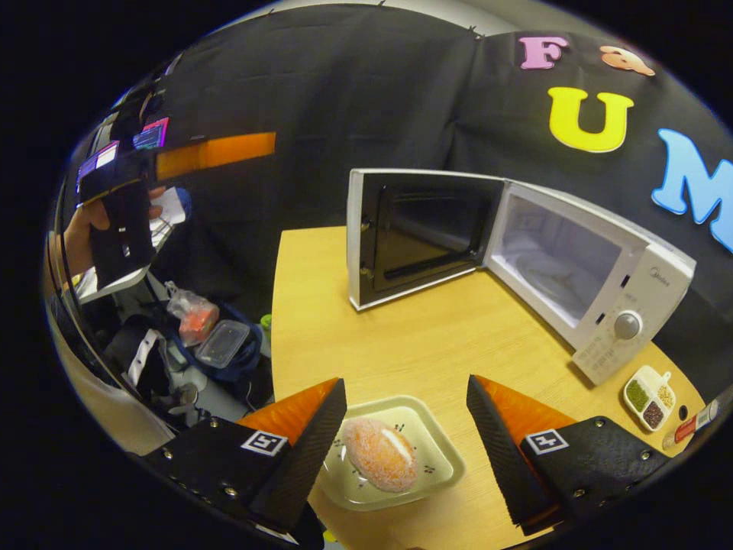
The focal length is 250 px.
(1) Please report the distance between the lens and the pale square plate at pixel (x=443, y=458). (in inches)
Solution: 7.7
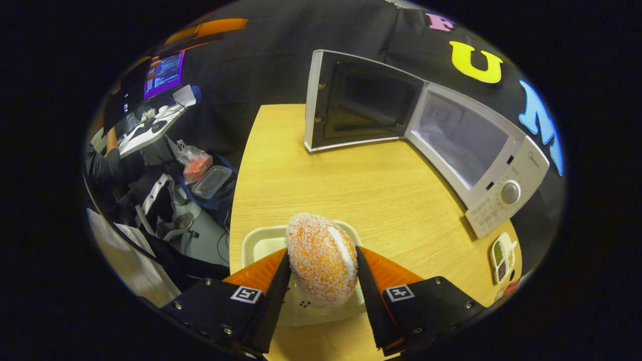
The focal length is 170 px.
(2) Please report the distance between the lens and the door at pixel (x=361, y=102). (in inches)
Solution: 11.7
